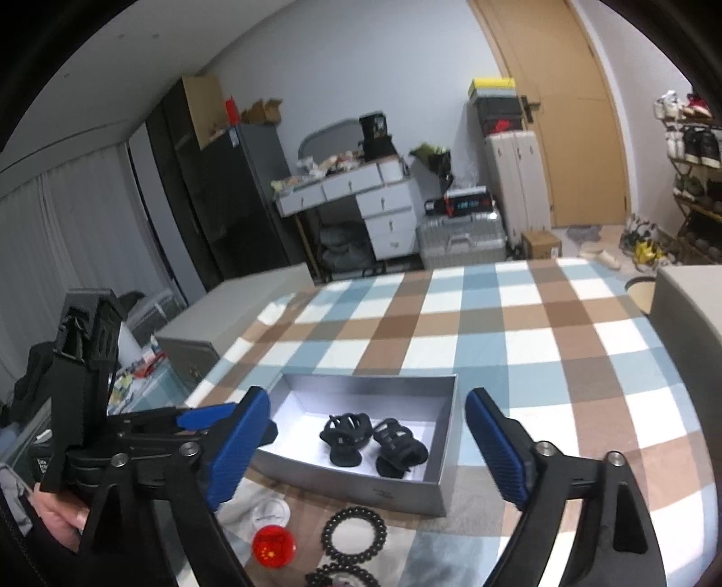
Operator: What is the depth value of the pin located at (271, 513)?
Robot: 19.5 centimeters
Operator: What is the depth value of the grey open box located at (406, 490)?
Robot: 14.8 centimeters
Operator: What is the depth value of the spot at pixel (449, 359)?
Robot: 32.0 centimeters
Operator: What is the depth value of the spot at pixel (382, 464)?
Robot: 21.3 centimeters
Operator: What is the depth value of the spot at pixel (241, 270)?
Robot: 228.8 centimeters
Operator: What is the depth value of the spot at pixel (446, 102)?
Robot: 148.8 centimeters
